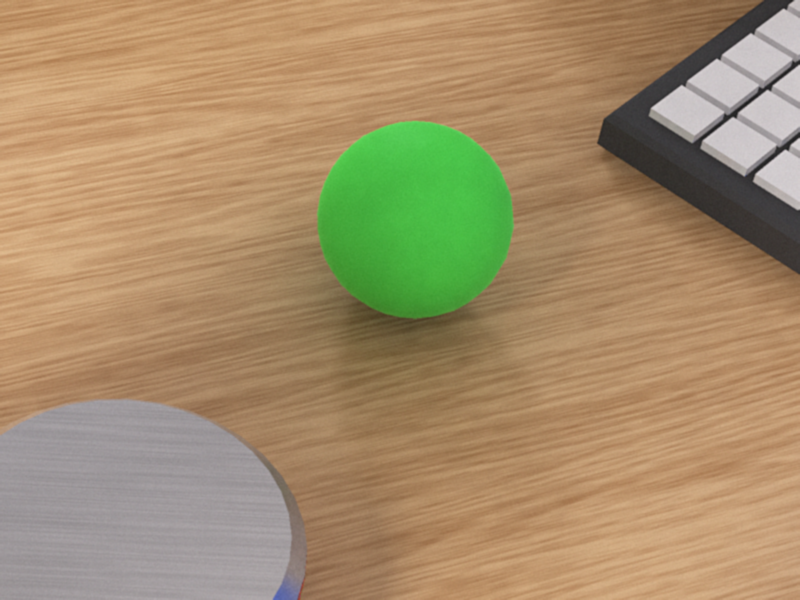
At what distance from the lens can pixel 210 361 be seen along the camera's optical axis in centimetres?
58.4

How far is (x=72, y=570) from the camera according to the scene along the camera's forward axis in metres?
0.488

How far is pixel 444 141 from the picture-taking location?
1.898 ft

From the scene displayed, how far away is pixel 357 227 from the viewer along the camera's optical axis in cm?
57.3

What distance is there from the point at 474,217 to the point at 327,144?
0.298 feet

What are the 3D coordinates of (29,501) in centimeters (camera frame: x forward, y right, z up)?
(49.9, -8.4, -4.5)

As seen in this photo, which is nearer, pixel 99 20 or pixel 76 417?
pixel 76 417

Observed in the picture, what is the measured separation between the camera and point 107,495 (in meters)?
0.504

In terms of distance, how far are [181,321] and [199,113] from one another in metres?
0.085

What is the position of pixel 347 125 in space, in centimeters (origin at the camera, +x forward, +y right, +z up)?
(65.7, -1.6, 5.2)

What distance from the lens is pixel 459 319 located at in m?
0.608

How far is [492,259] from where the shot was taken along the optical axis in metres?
0.581

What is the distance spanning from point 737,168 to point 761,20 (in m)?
0.075

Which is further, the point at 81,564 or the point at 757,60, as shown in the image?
the point at 757,60

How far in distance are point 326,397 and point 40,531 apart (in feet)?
0.359

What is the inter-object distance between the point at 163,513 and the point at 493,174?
13.8cm

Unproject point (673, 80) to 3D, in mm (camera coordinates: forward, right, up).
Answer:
(671, 83, 67)

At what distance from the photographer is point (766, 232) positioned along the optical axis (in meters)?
0.637

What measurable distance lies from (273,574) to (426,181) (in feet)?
0.406

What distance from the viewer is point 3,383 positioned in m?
0.569

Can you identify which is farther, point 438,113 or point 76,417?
point 438,113
